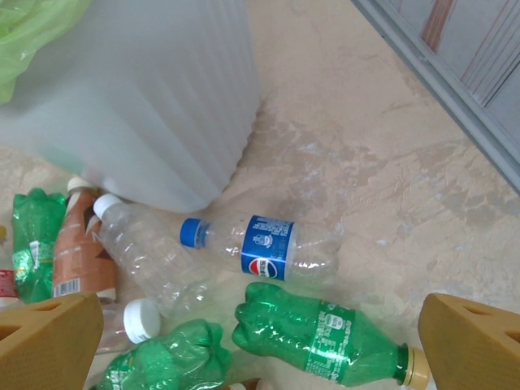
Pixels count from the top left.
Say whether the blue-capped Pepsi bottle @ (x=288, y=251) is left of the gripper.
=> no
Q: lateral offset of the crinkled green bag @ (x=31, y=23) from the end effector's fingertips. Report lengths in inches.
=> From here, 3.0 in to the left.
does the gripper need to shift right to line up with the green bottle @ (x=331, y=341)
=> yes
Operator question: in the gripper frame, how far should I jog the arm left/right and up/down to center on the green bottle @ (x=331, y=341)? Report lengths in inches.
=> Aligning the claw with the green bottle @ (x=331, y=341) in the gripper's frame takes 2.2 in to the right and 5.7 in down.
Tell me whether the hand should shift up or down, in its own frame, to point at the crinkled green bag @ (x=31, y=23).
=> In the gripper's frame, pointing straight at the crinkled green bag @ (x=31, y=23) requires the gripper to move up.
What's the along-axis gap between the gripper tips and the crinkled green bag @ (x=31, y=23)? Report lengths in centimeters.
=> 4.9 cm ahead.
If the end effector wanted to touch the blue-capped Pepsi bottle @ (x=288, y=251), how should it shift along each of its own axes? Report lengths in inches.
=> It's 0.9 in to the right, 4.1 in down and 6.5 in forward in the gripper's frame.
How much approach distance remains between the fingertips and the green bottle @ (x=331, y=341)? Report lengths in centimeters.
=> 10.3 cm forward.
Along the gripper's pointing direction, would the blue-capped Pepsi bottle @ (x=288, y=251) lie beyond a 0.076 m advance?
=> yes
